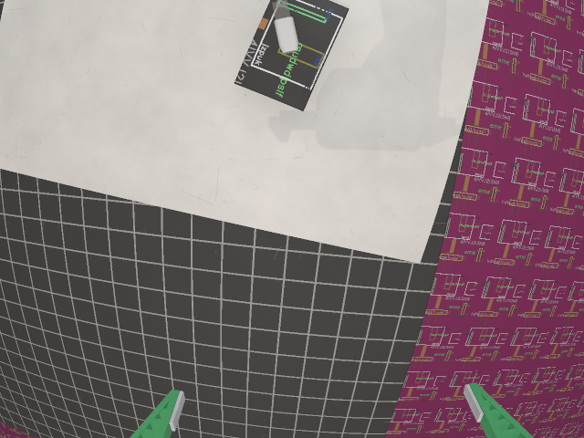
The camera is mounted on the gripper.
Which sits closer to the camera, the box near [294, 67] or the spot at [179, 271], in this frame? -> the box near [294, 67]
Which sits closer to the camera, the plug near [285, 27] or the spot at [497, 297], in this frame? -> the plug near [285, 27]
Which sits closer to the camera, the spot at [109, 218] or the spot at [564, 308], in this frame? -> the spot at [109, 218]
is the spot at [117, 15] further away than 5 in from cam
(Y/N) -> Y
Where along the depth axis is the spot at [353, 242], counting from the camera, in inches? Roughly is fine. -> 14 in
For this image, determine the depth of the spot at [316, 221]. (Unit: inches) Roughly is fine. -> 14 in
Now find how far the spot at [353, 242] is from the box near [294, 67]. (Unit: inches) Roughly is fine. -> 7 in
